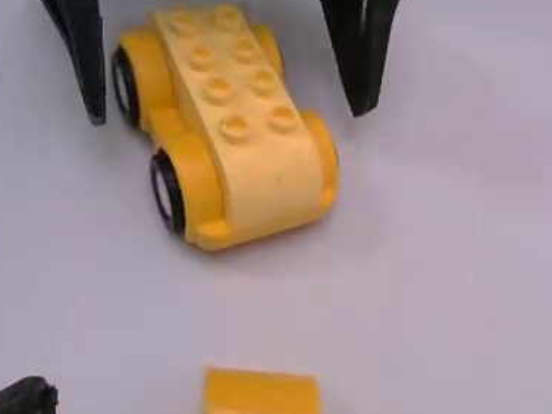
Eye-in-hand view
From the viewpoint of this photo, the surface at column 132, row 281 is 192 millimetres away.
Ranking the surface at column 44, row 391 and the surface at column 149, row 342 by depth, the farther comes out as the surface at column 149, row 342.
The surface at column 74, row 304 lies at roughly 185 millimetres from the camera.
